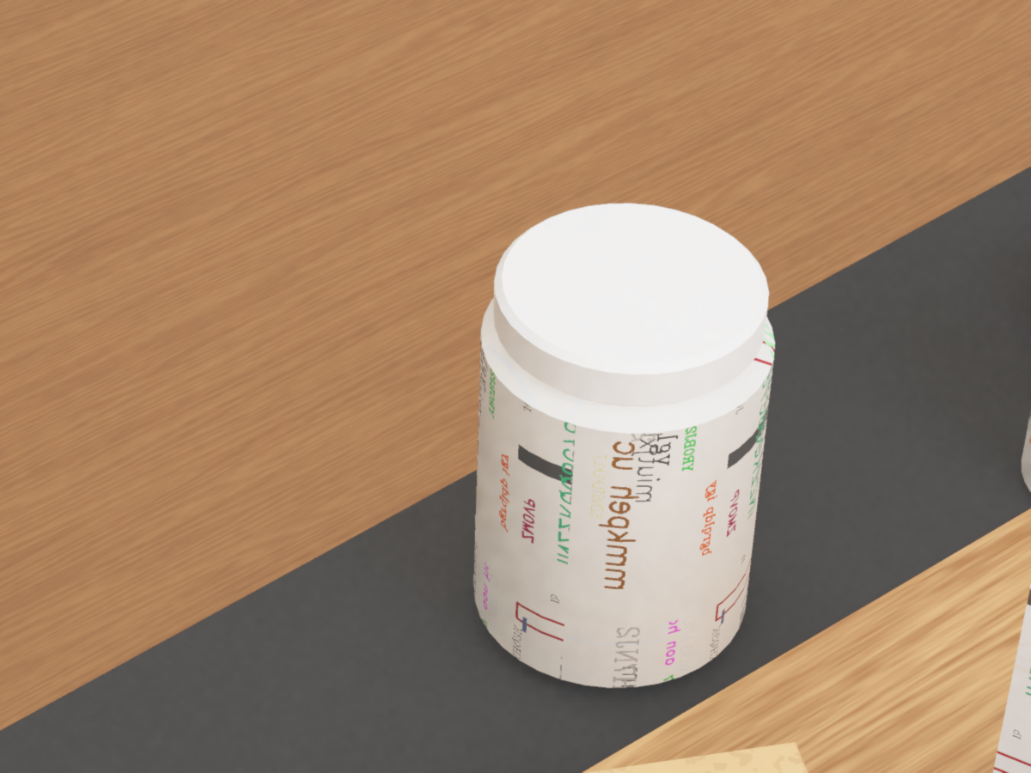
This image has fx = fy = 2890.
In this photo, of the point at (379, 181) and the jar @ (620, 443), the more distant one is the point at (379, 181).
The point at (562, 471) is at a depth of 79 centimetres.
A string stretched from the jar @ (620, 443) to the point at (488, 407) would measure 5 centimetres.
